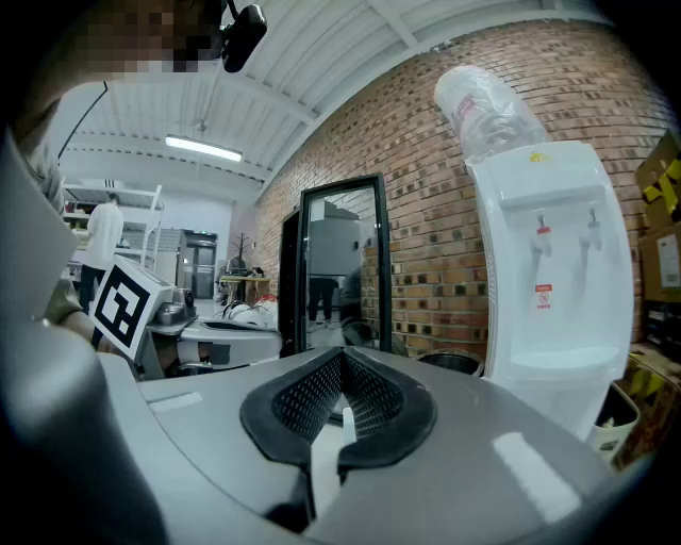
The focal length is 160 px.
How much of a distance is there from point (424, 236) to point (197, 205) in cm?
511.9

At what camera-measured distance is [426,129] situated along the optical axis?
0.687 m

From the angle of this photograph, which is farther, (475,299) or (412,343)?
(412,343)

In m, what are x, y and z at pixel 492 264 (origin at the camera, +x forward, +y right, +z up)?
(0.308, 0.366, 0.010)

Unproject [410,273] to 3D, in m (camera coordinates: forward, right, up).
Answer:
(0.751, 0.333, -0.021)

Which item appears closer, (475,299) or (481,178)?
(481,178)

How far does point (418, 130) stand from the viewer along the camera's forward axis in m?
0.721

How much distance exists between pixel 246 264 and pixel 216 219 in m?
1.909

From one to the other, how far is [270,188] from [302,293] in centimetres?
270.2

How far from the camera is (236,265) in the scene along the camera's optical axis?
2710 millimetres

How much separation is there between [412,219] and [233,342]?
841 mm

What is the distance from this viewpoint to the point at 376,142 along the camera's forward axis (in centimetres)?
95.0

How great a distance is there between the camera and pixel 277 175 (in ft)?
8.023

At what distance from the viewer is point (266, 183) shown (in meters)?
2.809

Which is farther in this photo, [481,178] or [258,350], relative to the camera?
[481,178]

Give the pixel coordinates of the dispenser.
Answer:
(553,271)

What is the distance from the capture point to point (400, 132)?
0.809m

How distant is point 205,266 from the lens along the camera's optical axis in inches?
135.54
